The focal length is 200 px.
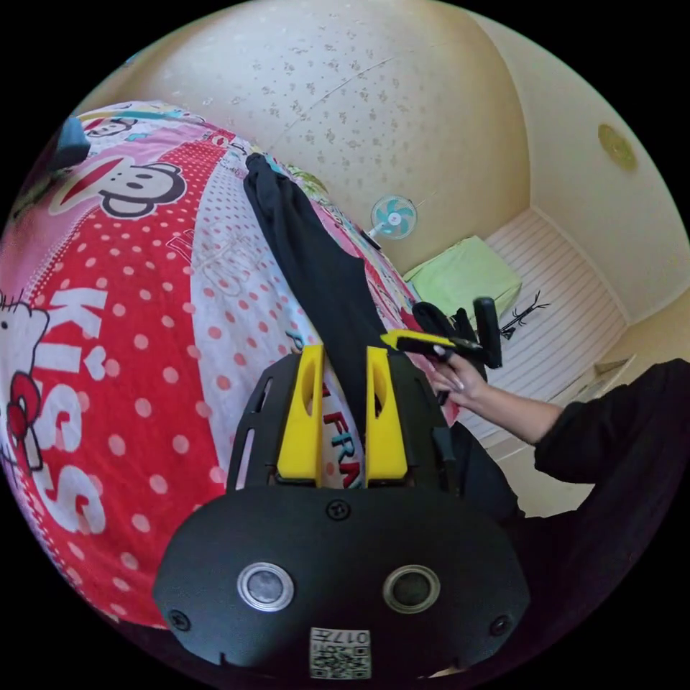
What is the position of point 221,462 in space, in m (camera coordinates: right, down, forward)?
(-0.058, 0.050, 0.074)

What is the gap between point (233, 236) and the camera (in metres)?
0.19

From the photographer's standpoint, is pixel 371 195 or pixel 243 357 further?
pixel 371 195

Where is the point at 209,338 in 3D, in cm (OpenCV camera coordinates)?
(-8.2, -0.8, 10.3)

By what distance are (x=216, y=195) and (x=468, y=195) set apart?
2.42 meters

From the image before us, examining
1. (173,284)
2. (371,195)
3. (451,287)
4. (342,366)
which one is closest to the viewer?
(173,284)

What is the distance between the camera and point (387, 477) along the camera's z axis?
6.1 cm

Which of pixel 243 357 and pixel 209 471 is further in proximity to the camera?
pixel 243 357

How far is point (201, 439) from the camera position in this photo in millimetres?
72

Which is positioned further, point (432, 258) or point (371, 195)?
point (432, 258)

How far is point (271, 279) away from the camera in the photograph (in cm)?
20.1

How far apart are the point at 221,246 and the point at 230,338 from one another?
0.387 feet

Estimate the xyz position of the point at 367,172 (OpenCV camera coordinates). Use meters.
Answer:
(0.147, -1.371, 1.182)

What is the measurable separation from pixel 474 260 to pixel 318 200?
195.8 centimetres

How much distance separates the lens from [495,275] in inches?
72.63

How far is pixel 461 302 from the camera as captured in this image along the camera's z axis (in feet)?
6.52

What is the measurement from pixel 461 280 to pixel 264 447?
8.172 ft

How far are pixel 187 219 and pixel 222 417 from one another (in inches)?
7.93

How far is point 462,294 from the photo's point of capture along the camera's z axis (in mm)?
1991

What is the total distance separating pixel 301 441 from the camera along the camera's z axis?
2.79 inches

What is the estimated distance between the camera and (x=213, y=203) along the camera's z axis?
0.625ft

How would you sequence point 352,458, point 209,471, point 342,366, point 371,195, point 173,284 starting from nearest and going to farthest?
point 209,471 < point 173,284 < point 352,458 < point 342,366 < point 371,195

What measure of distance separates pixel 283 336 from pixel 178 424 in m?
0.11
